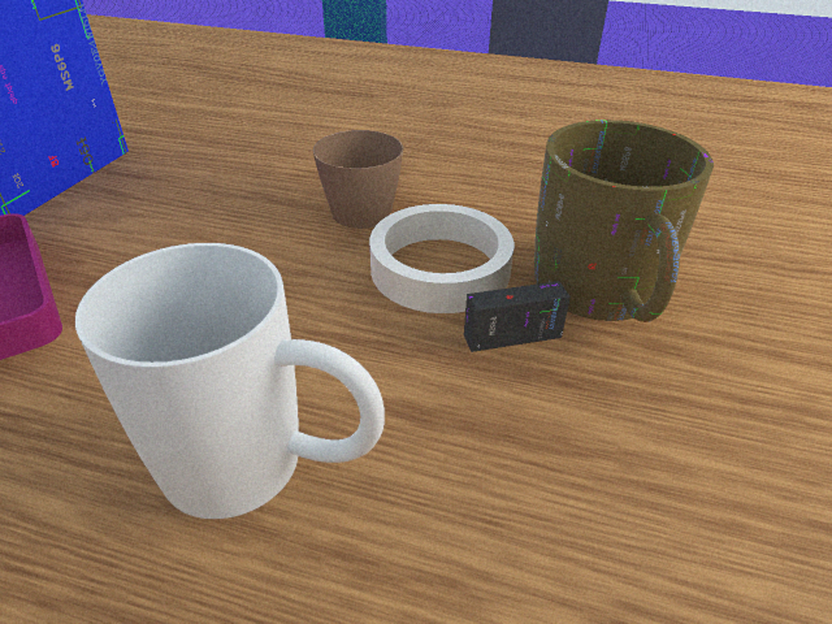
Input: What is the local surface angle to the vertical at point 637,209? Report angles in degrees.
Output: 0 deg.
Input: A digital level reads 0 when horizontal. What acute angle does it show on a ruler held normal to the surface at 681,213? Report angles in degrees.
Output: 1 deg.
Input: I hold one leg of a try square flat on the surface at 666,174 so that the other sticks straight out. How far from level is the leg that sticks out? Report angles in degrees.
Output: 1 deg.
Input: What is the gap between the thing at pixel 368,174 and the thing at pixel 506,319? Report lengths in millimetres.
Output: 130 mm.
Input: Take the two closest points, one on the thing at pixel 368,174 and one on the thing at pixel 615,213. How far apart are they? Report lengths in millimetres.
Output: 108 mm.
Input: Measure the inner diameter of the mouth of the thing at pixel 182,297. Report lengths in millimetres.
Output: 72 mm.
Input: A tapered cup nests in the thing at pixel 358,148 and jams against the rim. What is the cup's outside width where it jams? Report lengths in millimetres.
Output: 64 mm.
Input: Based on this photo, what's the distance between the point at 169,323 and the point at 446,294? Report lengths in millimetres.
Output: 164 mm.
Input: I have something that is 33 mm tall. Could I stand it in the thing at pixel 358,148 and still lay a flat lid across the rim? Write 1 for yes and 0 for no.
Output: 1
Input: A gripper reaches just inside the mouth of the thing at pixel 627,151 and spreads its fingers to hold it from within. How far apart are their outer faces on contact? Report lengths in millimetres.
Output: 85 mm.
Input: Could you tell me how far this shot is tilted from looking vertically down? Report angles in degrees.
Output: 51 deg.
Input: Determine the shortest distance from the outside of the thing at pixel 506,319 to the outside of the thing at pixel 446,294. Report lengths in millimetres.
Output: 22 mm.
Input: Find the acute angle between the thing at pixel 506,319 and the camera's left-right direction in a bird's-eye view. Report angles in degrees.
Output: 13 deg.
